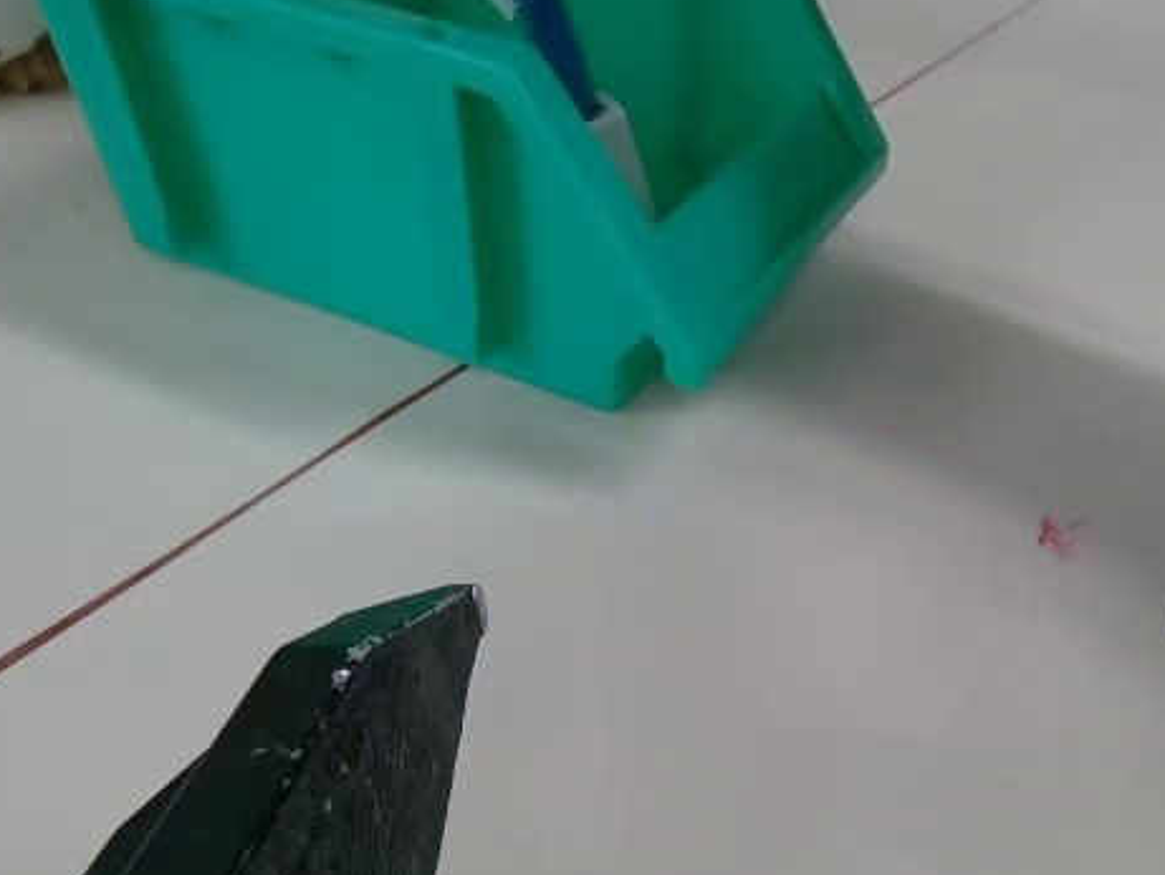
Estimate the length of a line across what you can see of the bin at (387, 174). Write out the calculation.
Actual span: about 18.8 cm
Edges: (109, 174), (878, 174)
Span in pixels = 878 - 109 = 769 px
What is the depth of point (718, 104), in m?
0.265
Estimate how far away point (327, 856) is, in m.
0.066
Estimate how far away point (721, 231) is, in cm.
21.2
